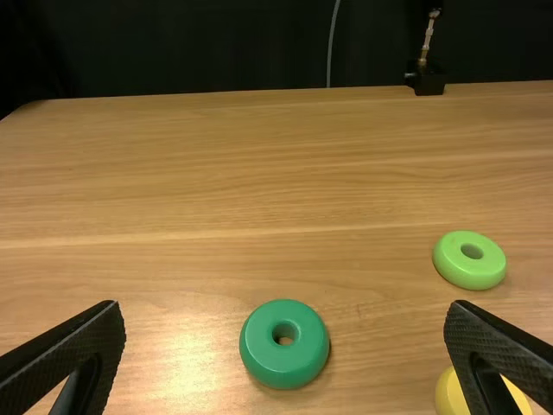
Q: Am I right that pixel <396, 207> is closer to the camera than pixel <455, 354>, or not?
A: no
Q: ok so pixel <281, 42> and pixel <533, 290>, which one is further away from the camera in this shot
A: pixel <281, 42>
Q: Could you estimate how far pixel <104, 258> is from the camera in m? Leave out the unit.
A: 0.294
Q: Which has more distance from the camera: pixel <444, 303> or pixel <112, 168>?
A: pixel <112, 168>
Q: Length of the straight line joining pixel <281, 42> and pixel <455, 354> in m? Leave out the unit.
A: 0.594
Q: Tell me how far it is between pixel <444, 303> and pixel <533, 290>. Answer in m. Leave out the unit.
A: 0.073
